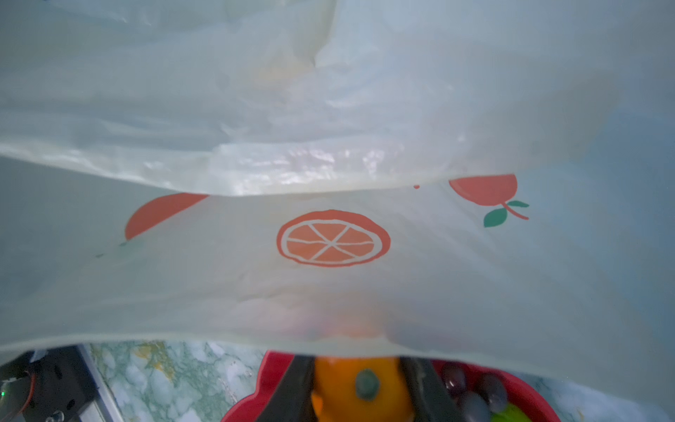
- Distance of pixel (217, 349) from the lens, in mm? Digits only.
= 235
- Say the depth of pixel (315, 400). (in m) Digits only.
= 0.065
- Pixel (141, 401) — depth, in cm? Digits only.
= 23.9
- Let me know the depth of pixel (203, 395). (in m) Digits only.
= 0.230
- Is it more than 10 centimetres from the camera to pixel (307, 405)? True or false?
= False.
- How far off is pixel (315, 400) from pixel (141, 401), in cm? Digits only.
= 30.3
